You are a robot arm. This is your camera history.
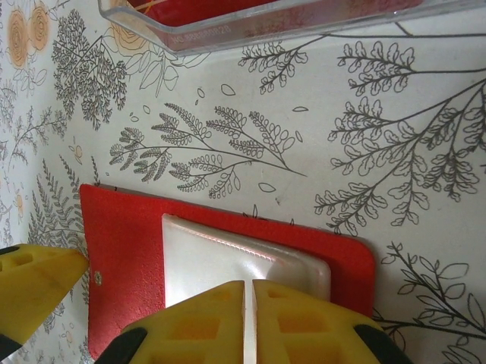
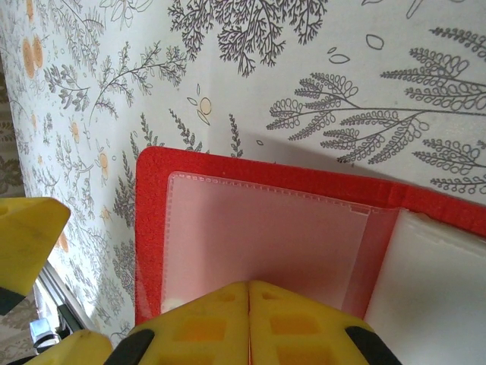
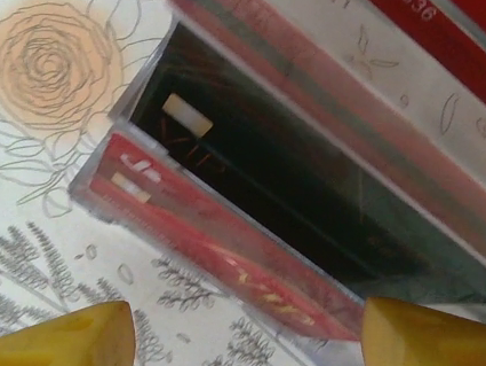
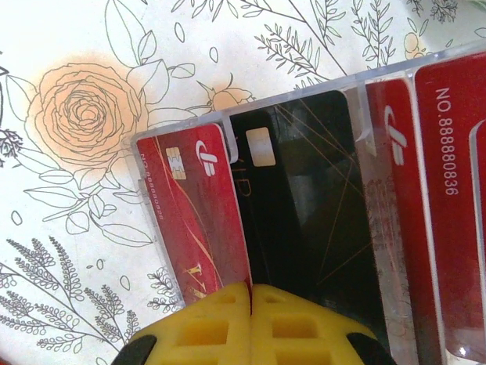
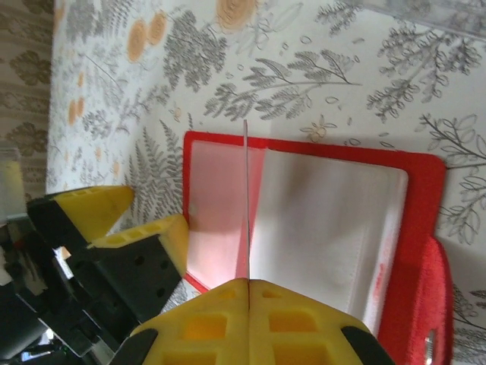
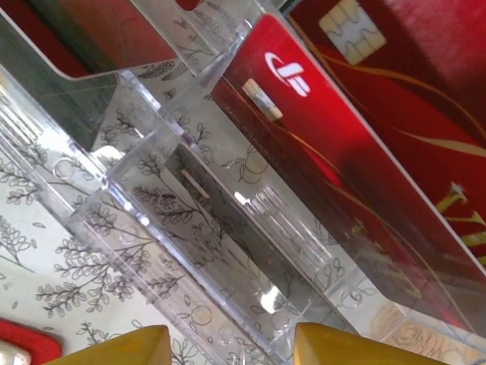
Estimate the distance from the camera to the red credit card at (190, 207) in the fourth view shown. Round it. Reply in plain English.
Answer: Seen from the camera, the red credit card at (190, 207) in the fourth view shown lies at a depth of 10 cm.
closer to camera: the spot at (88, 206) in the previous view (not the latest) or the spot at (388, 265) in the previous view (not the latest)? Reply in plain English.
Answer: For the spot at (88, 206) in the previous view (not the latest) versus the spot at (388, 265) in the previous view (not the latest), closer to the camera is the spot at (388, 265) in the previous view (not the latest).
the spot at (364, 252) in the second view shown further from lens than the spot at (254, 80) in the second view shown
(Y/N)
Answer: N
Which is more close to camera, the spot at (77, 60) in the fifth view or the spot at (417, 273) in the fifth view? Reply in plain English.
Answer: Checking the spot at (77, 60) in the fifth view against the spot at (417, 273) in the fifth view, the one with less depth is the spot at (417, 273) in the fifth view.
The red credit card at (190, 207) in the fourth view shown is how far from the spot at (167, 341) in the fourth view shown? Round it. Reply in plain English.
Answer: The estimated distance from the red credit card at (190, 207) in the fourth view shown to the spot at (167, 341) in the fourth view shown is 5 cm.
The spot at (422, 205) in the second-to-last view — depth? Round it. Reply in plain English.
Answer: The photo places the spot at (422, 205) in the second-to-last view at a depth of 11 cm.
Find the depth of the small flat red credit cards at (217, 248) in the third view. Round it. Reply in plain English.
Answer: Measured from the camera, the small flat red credit cards at (217, 248) in the third view is 12 cm away.
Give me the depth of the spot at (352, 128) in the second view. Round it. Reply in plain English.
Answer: The range from the camera to the spot at (352, 128) in the second view is 9 cm.
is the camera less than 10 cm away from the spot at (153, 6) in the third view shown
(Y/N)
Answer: N
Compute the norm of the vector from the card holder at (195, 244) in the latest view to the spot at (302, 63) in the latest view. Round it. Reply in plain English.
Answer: The distance of the card holder at (195, 244) in the latest view from the spot at (302, 63) in the latest view is about 11 cm.
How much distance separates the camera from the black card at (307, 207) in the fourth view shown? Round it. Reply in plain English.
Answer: The photo places the black card at (307, 207) in the fourth view shown at a depth of 8 cm.
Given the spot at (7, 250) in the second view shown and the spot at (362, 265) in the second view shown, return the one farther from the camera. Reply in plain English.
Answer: For the spot at (7, 250) in the second view shown versus the spot at (362, 265) in the second view shown, the deeper object is the spot at (7, 250) in the second view shown.
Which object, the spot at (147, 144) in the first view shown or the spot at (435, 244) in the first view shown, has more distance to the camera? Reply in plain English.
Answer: Of the spot at (147, 144) in the first view shown and the spot at (435, 244) in the first view shown, the camera is farther from the spot at (147, 144) in the first view shown.
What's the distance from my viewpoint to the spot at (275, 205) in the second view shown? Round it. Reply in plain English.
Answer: The spot at (275, 205) in the second view shown appears at a camera distance of 9 cm.
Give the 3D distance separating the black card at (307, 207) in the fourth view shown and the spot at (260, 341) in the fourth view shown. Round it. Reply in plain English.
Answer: The direct distance between the black card at (307, 207) in the fourth view shown and the spot at (260, 341) in the fourth view shown works out to 3 cm.
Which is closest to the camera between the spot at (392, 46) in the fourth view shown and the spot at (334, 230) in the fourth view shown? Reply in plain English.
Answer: Between the spot at (334, 230) in the fourth view shown and the spot at (392, 46) in the fourth view shown, the nearer to the camera turns out to be the spot at (334, 230) in the fourth view shown.
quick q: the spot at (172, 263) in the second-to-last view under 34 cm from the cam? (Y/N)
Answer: Y
